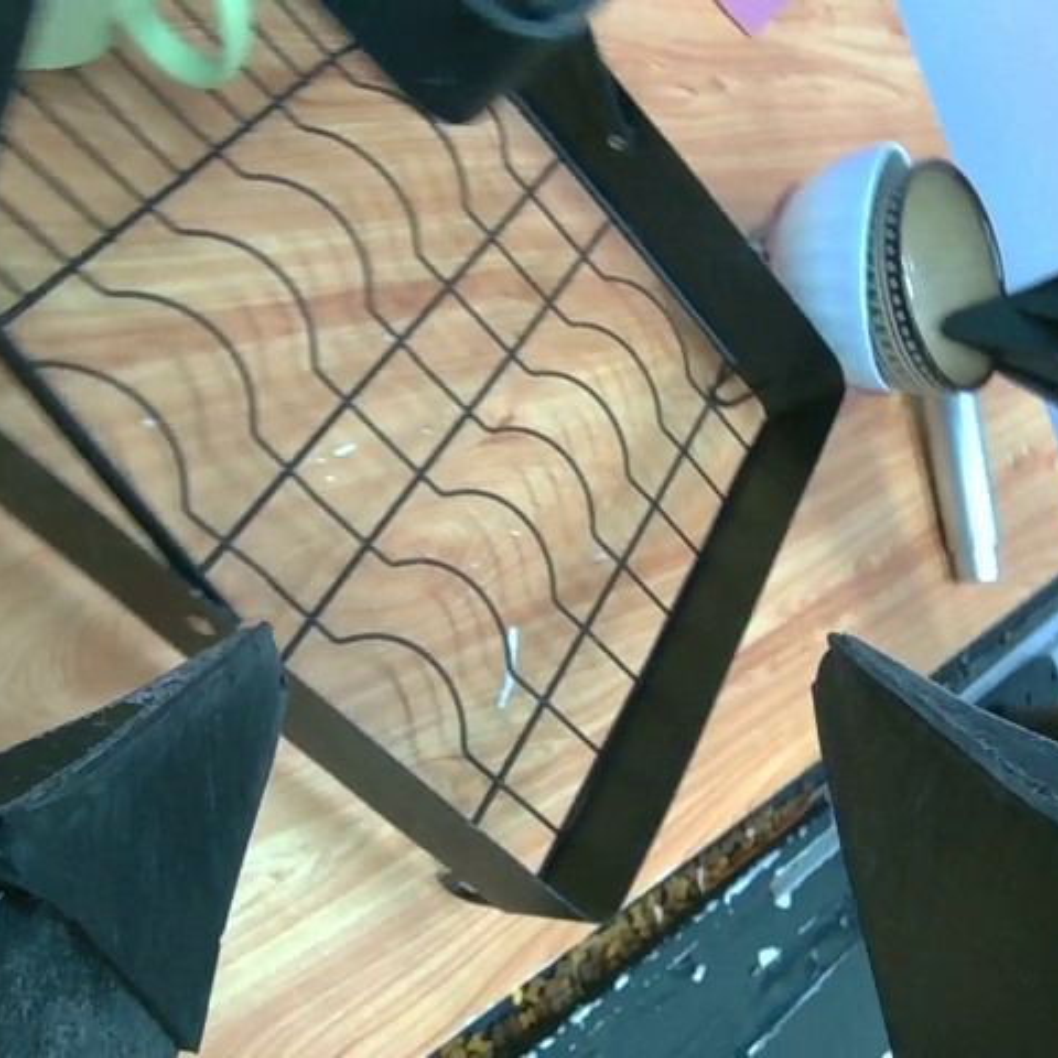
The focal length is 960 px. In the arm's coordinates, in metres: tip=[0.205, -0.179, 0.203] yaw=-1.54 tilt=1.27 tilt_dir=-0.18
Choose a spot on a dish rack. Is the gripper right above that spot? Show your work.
Dish rack: pixel (373, 364)
Going straight down, the gripper lands at: (194, 745)
Gap right in the image ≈ 0.049 m
Gap up in the image ≈ 0.149 m
Image right, in the arm's axes = (cos(yaw), sin(yaw)) = (cos(-1.54), sin(-1.54)) = (0.031, -1.000)
Image up, in the arm's axes = (-sin(yaw), cos(yaw)) = (1.000, 0.031)
Move = gap right * image right + gap up * image up = 0.049 * (0.031, -1.000) + 0.149 * (1.000, 0.031) = (0.151, -0.044) m
Goal = tip + move = (0.205, -0.179) + (0.151, -0.044) = (0.356, -0.223) m
Length of the move = sqrt(0.151^2 + (-0.044)^2) = 0.157 m
Lined up (within 0.02 m)? 0.157 >= 0.02, so no
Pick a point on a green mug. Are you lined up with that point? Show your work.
Green mug: pixel (56, 49)
Going straight down, the gripper lands at: (194, 745)
Gap right in the image ≈ -0.079 m
Gap up in the image ≈ 0.206 m
Image right, in the arm's axes = (cos(yaw), sin(yaw)) = (cos(-1.54), sin(-1.54)) = (0.031, -1.000)
Image up, in the arm's axes = (-sin(yaw), cos(yaw)) = (1.000, 0.031)
Move = gap right * image right + gap up * image up = -0.079 * (0.031, -1.000) + 0.206 * (1.000, 0.031) = (0.204, 0.085) m
Goal = tip + move = (0.205, -0.179) + (0.204, 0.085) = (0.409, -0.094) m
Length of the move = sqrt(0.204^2 + 0.085^2) = 0.221 m
Lined up (within 0.02 m)? 0.221 >= 0.02, so no
